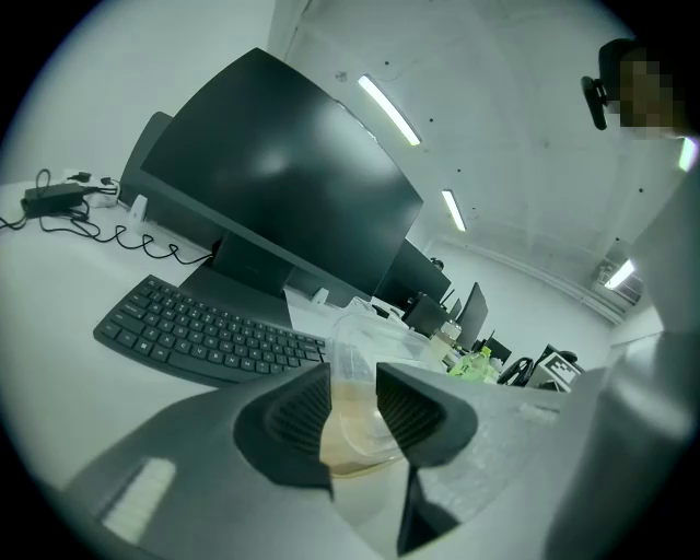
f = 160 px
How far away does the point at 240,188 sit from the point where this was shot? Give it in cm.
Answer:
20.6 centimeters
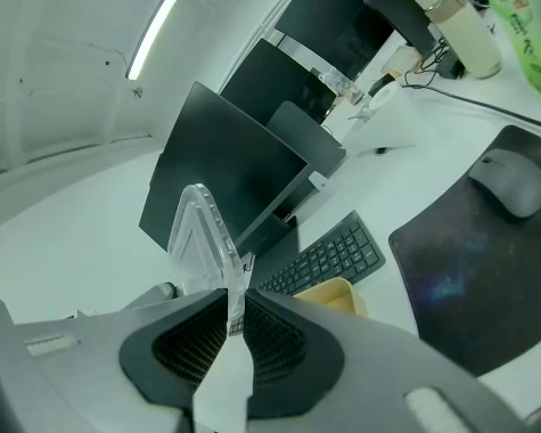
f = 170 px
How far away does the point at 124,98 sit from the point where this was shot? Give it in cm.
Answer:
171.3 centimeters
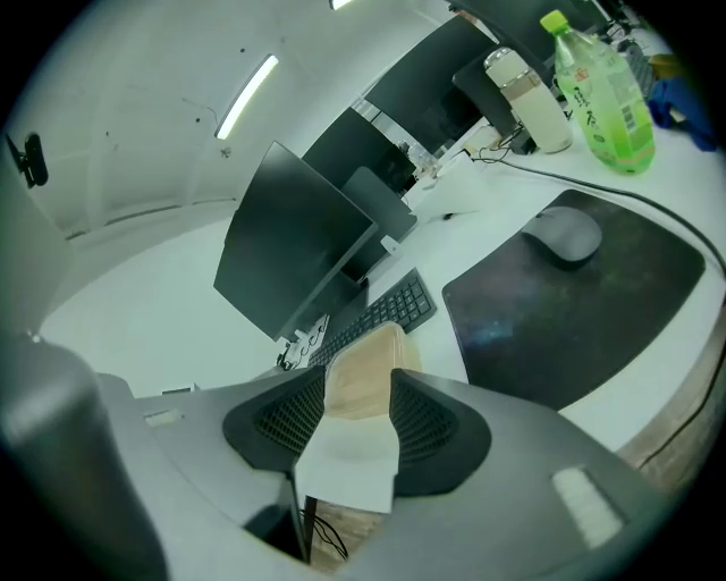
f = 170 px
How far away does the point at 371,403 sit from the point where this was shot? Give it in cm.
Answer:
18.2 centimeters
